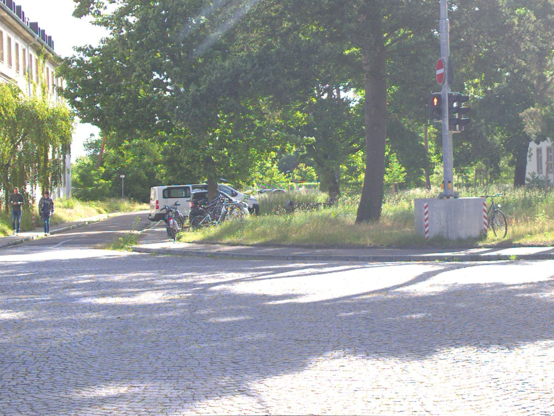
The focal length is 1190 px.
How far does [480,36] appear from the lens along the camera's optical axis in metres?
29.3

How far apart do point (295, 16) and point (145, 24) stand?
47.4 feet

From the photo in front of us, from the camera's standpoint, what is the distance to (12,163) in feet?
185

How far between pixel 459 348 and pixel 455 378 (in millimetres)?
1649

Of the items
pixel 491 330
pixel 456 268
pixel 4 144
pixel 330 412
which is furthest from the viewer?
pixel 4 144

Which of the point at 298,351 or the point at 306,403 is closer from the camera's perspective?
the point at 306,403

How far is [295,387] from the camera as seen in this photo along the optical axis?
29.3ft

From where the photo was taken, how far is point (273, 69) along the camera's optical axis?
30791 mm

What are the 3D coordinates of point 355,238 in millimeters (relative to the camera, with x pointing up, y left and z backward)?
(-717, -1868, -28361)

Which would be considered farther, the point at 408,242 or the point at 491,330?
the point at 408,242

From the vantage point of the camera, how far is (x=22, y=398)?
872 centimetres

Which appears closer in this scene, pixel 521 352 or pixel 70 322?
pixel 521 352

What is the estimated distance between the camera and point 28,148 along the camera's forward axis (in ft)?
185

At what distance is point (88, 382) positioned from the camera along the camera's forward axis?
370 inches

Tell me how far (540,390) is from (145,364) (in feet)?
11.3

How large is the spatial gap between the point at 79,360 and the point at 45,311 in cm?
461

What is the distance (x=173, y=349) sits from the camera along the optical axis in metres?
11.3

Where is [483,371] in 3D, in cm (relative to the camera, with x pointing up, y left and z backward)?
(-129, -165, -947)

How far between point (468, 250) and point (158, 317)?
12781mm

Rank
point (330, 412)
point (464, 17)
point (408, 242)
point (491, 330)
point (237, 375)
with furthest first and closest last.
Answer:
point (464, 17) > point (408, 242) > point (491, 330) > point (237, 375) > point (330, 412)

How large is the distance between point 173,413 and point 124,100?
1663 inches

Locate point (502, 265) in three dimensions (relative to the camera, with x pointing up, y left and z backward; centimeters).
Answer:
(-100, -395, -2080)

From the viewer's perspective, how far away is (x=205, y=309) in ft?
48.8
